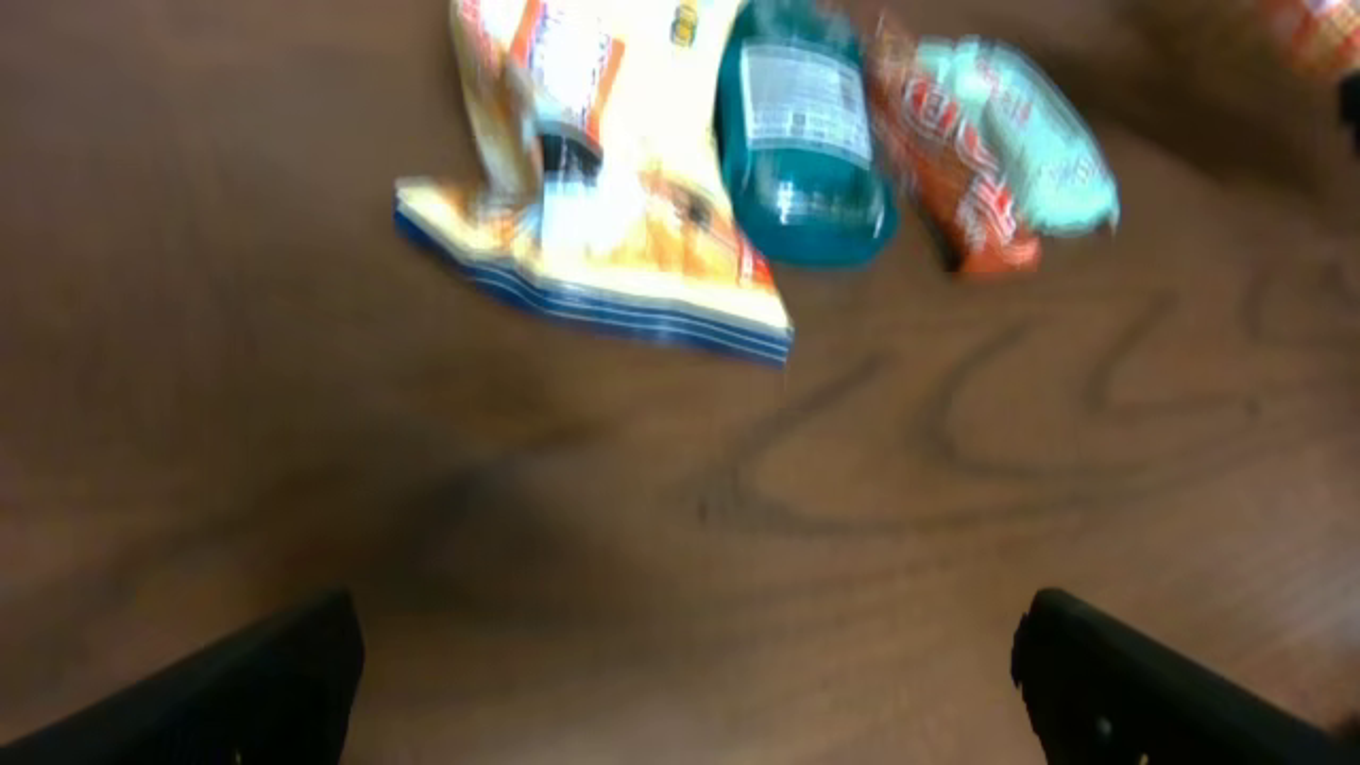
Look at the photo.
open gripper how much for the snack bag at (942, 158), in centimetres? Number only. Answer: 4
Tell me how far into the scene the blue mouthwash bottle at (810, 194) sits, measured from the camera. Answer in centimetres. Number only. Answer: 28
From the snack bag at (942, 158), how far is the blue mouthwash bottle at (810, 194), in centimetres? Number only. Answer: 10
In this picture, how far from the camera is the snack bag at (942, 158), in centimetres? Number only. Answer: 34
